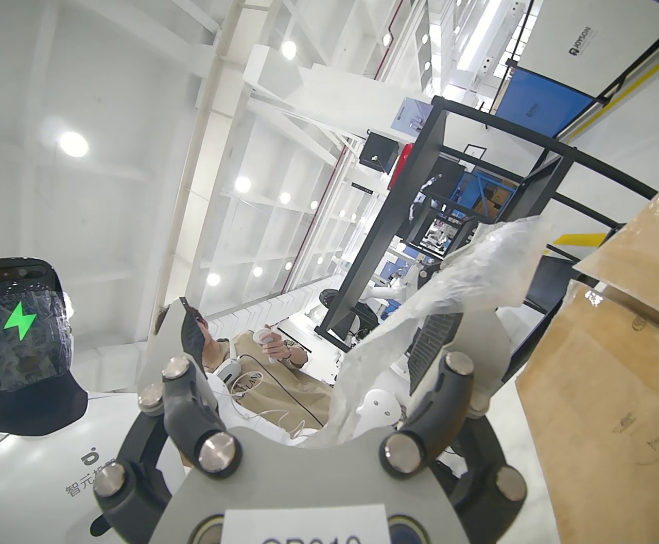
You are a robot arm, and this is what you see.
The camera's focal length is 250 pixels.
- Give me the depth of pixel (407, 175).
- 72.4 cm.
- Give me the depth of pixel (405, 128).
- 339.4 cm.
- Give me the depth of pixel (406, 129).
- 339.1 cm.
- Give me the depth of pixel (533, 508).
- 31.5 cm.
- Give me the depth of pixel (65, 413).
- 35.3 cm.
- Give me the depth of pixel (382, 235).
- 86.3 cm.
